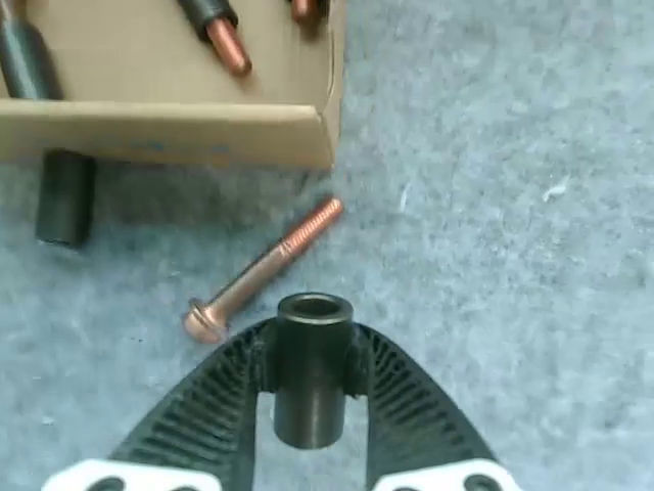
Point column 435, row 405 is 0.09 m above the tabletop.
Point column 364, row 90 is 0.00 m above the tabletop.
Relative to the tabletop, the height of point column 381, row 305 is 0.00 m.
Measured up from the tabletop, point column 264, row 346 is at 0.07 m.
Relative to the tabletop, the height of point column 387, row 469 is 0.10 m.
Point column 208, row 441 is 0.10 m above the tabletop.
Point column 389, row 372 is 0.08 m above the tabletop.
